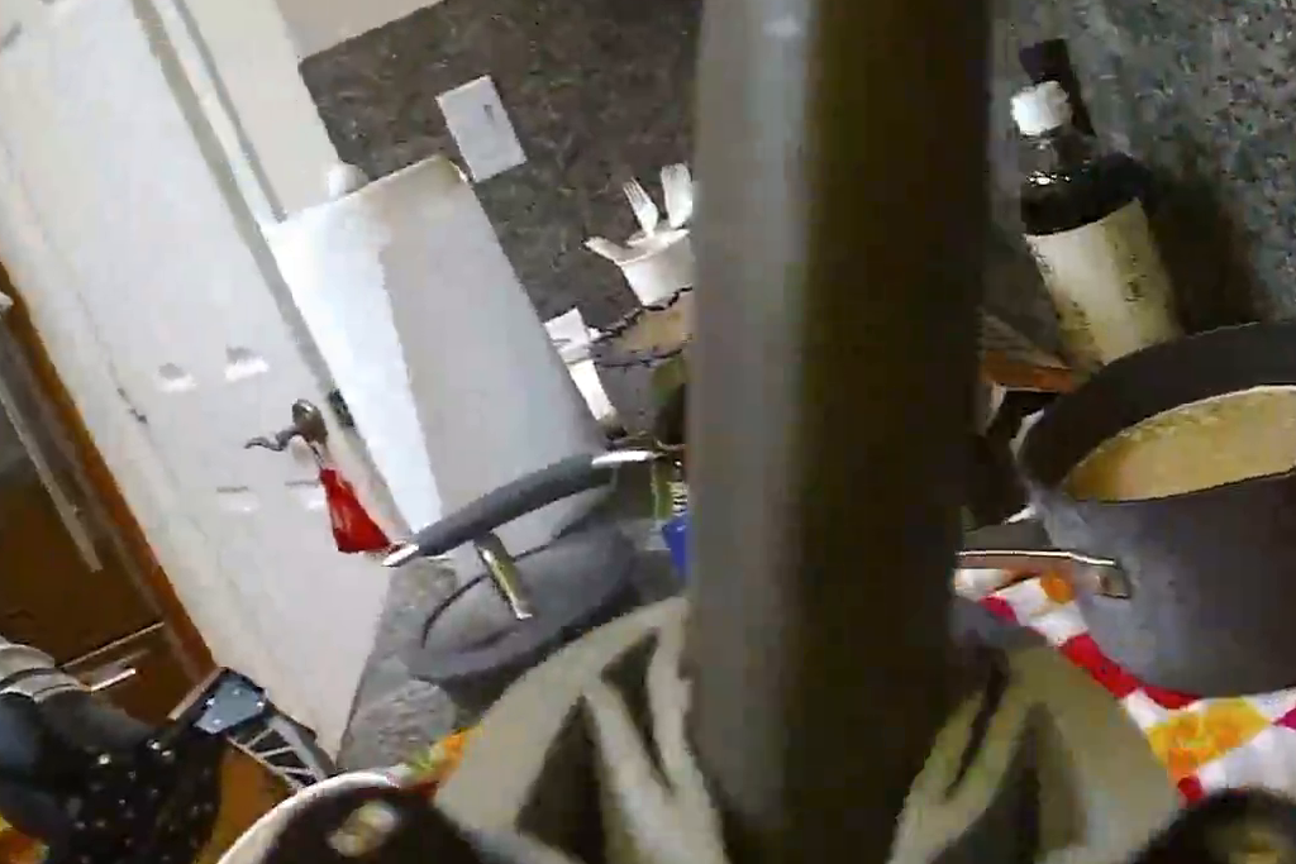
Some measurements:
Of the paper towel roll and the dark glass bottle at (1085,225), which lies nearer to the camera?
The dark glass bottle.
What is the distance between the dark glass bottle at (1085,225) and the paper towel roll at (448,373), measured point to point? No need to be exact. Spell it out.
Forty-four centimetres.
